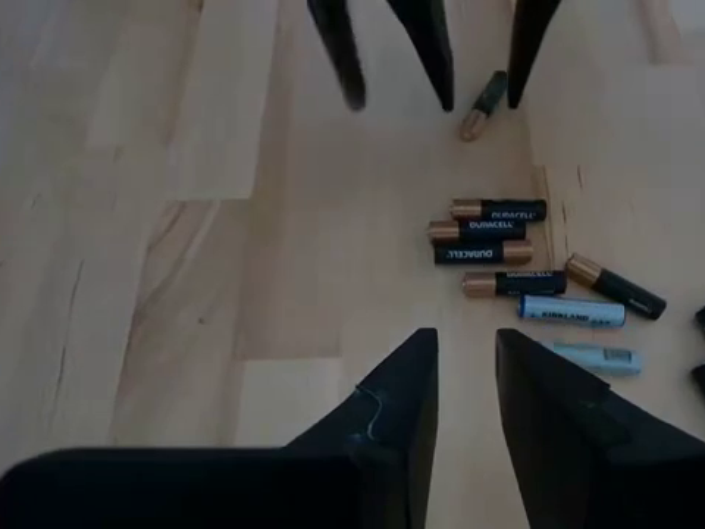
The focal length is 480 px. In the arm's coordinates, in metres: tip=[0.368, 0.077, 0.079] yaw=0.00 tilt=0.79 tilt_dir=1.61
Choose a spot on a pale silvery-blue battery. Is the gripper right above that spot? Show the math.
Pale silvery-blue battery: pixel (583, 313)
Spot straight below the gripper: (451, 408)
Offset right in the image ≈ 0.055 m
Offset up in the image ≈ 0.036 m
Image right, in the arm's axes = (cos(yaw), sin(yaw)) = (cos(0.00), sin(0.00)) = (1.000, 0.000)
Image up, in the arm's axes = (-sin(yaw), cos(yaw)) = (0.000, 1.000)
Move = offset right × image right + offset up × image up = 0.055 × (1.000, 0.000) + 0.036 × (0.000, 1.000) = (0.055, 0.036) m
Target = tip + move = (0.368, 0.077) + (0.055, 0.036) = (0.423, 0.113) m
Distance to move = √(0.055² + 0.036²) = 0.066 m
Lined up (within 0.02 m)? 0.066 ≥ 0.02, so no
